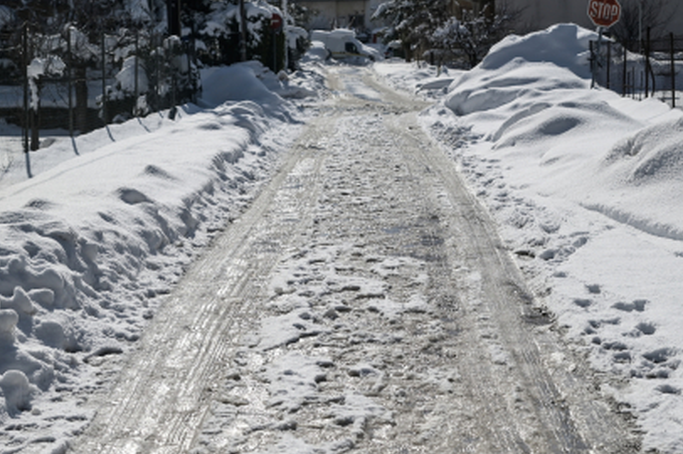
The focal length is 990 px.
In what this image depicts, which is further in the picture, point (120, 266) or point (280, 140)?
point (280, 140)

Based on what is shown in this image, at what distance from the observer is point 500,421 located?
16.3 ft

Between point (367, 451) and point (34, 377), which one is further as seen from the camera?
point (34, 377)

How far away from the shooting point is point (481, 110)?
81.5ft

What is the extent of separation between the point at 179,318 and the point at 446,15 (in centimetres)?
5165

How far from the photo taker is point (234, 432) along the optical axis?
483cm

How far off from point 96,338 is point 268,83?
3011 cm

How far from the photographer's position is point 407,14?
76.0m

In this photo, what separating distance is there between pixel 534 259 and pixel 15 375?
4.77m

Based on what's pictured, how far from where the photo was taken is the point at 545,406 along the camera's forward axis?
5174 mm

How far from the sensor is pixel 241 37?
39.8 metres

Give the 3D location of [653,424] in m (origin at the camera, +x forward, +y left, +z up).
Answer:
(4.84, -1.54, -0.98)

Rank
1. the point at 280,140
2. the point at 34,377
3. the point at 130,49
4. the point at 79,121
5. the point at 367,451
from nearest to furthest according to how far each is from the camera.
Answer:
the point at 367,451
the point at 34,377
the point at 280,140
the point at 130,49
the point at 79,121

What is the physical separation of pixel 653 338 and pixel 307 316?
2291 mm

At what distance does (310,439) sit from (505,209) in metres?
6.92

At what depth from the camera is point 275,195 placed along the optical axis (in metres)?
12.7

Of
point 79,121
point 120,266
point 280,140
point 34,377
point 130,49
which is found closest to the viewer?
point 34,377

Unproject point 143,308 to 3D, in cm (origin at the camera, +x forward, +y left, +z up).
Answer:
(724, 144, -60)

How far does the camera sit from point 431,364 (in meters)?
5.84

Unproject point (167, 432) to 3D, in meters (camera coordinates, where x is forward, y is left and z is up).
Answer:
(4.89, 0.86, -1.02)

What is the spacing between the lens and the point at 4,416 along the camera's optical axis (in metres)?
5.03

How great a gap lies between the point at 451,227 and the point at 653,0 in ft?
141

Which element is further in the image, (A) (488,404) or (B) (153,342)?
(B) (153,342)
